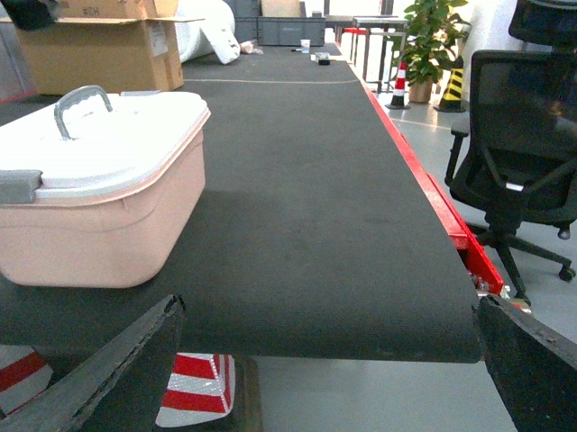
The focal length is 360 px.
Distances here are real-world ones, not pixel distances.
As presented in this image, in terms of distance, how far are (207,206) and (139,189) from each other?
268 millimetres

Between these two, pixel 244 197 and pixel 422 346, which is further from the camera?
pixel 244 197

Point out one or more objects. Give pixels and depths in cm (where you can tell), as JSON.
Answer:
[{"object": "box", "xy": [99, 216], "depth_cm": 35.3}, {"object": "office chair", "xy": [524, 136]}]

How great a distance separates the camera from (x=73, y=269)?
402 mm

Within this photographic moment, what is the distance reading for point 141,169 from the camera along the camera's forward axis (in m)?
0.358

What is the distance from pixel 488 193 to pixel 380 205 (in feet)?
3.649

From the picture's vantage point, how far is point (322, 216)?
59.4cm

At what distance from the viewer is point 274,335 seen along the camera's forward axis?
41.9cm

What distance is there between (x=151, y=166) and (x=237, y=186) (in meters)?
0.321

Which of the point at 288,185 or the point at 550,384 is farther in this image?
the point at 288,185

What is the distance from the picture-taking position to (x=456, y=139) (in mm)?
1692

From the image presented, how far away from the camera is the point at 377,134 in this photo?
3.162ft

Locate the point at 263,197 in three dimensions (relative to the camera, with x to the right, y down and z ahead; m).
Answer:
(-0.051, -0.051, 0.649)

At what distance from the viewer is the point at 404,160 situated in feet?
2.645

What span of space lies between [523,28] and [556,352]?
1.448 m

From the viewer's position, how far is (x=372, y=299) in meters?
0.436

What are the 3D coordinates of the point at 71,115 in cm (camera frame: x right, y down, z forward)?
(-26.9, -13.6, 44.2)

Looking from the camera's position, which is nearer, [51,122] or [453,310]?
[453,310]
